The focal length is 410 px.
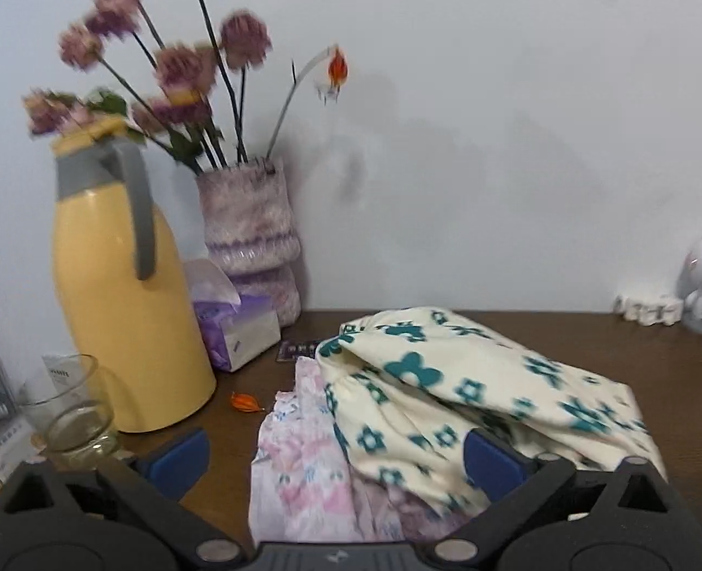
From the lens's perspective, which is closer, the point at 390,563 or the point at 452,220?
the point at 390,563

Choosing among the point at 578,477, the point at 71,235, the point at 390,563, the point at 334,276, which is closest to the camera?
the point at 390,563

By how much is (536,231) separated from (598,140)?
0.163 metres

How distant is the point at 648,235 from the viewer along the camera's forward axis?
0.461 meters

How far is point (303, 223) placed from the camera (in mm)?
605

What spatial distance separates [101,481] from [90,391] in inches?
9.47

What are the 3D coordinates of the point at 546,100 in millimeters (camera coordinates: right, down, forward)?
(258, -252, 453)

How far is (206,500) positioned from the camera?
238mm

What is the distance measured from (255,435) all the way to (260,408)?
3.4 centimetres

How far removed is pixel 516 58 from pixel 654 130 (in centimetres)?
21.7

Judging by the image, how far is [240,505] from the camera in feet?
0.767

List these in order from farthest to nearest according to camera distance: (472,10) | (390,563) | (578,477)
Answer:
(472,10), (578,477), (390,563)

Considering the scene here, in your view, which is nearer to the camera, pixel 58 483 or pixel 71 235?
pixel 58 483

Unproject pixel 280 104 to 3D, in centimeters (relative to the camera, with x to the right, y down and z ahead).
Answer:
(-10.1, -27.0, 55.2)

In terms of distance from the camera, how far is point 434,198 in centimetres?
54.0

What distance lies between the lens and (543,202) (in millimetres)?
499

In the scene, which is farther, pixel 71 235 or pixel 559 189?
pixel 559 189

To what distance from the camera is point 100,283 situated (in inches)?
11.43

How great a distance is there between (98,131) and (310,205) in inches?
13.93

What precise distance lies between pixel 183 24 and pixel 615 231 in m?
0.733

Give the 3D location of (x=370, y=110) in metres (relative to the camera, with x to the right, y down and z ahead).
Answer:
(0.027, -0.243, 0.524)

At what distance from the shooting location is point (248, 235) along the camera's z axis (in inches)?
19.10

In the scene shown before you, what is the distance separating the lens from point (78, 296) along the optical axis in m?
0.285
